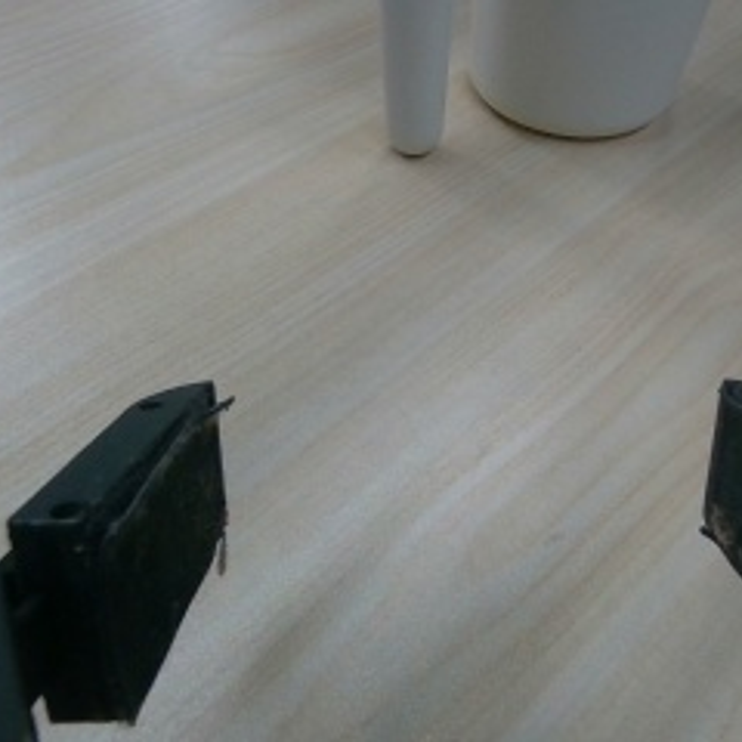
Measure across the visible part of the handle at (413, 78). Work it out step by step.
True size: about 1.7 cm
Edge pixels: (384, 78), (446, 78)
Size in the image = 446 - 384 = 62 px
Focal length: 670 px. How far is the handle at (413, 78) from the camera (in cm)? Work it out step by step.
Depth = focal length * true size / size in the image = 670 * 1.7 / 62 = 18.4 cm
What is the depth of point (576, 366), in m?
0.16
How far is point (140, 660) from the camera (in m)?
0.07
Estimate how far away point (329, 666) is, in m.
0.12
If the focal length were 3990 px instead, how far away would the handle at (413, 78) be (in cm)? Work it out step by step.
Depth = focal length * true size / size in the image = 3990 * 1.7 / 62 = 109.4 cm
